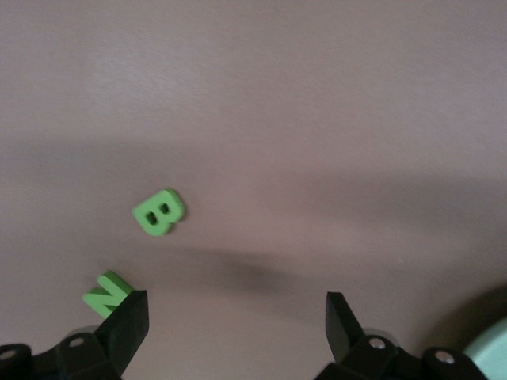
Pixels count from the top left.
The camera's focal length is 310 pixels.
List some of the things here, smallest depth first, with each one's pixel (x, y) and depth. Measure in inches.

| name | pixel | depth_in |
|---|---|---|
| green letter B | [156, 215] | 8.2 |
| green letter N | [104, 300] | 8.9 |

